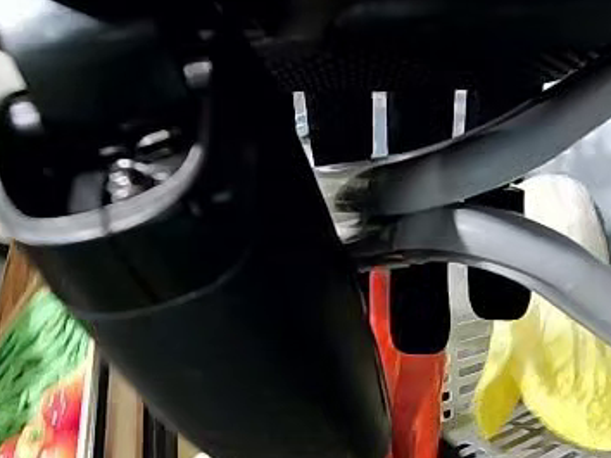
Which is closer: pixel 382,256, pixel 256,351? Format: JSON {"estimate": "pixel 256,351"}
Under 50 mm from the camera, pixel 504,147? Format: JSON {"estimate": false}
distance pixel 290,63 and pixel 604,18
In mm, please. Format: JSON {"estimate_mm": 36}
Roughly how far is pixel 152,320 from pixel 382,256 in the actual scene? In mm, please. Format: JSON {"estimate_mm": 47}
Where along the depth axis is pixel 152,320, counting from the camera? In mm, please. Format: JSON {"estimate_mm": 56}
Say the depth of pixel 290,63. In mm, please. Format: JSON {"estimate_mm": 67}
